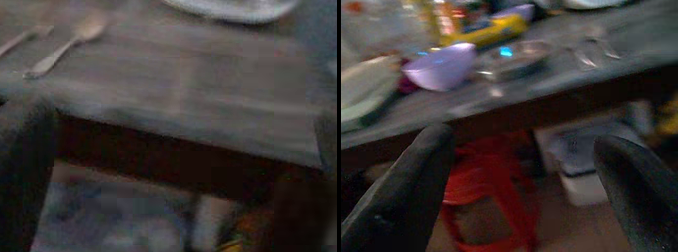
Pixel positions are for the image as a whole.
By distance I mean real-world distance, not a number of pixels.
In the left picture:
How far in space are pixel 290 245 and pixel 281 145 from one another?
4.26 inches

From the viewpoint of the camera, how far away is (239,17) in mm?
664

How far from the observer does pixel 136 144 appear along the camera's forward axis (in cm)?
35.2

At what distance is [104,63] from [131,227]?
1.751 ft

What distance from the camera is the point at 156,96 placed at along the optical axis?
0.398 m

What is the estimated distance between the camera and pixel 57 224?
86.2cm

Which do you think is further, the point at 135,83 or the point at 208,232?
the point at 208,232

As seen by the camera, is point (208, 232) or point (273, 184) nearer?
point (273, 184)

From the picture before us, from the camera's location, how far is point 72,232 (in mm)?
851

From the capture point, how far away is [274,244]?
0.404 metres

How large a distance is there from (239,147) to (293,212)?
0.278 ft

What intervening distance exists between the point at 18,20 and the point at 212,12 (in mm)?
317

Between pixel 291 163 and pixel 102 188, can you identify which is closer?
pixel 291 163

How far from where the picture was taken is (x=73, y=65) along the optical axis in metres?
0.425

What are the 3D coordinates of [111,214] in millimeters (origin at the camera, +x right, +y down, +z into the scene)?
(-130, 199, 912)

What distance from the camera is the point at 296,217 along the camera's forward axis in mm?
378

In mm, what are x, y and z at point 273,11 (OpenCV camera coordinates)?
(175, -192, 660)
